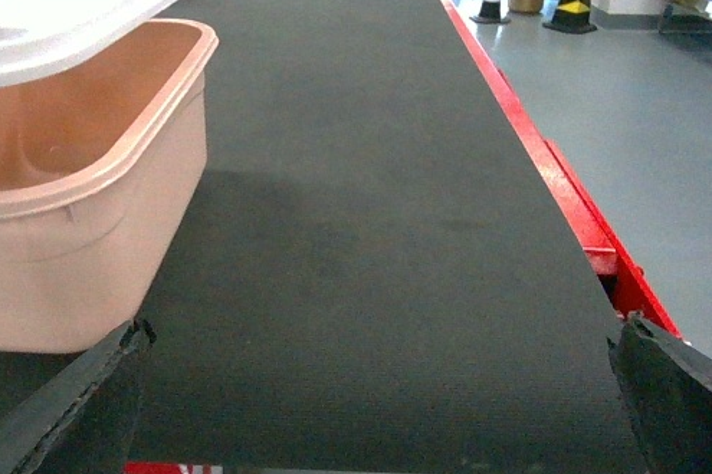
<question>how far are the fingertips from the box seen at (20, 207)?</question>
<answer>About 241 millimeters straight-line.</answer>
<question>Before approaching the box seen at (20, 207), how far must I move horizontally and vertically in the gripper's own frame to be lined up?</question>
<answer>Move the gripper 162 millimeters left and 71 millimeters down.</answer>
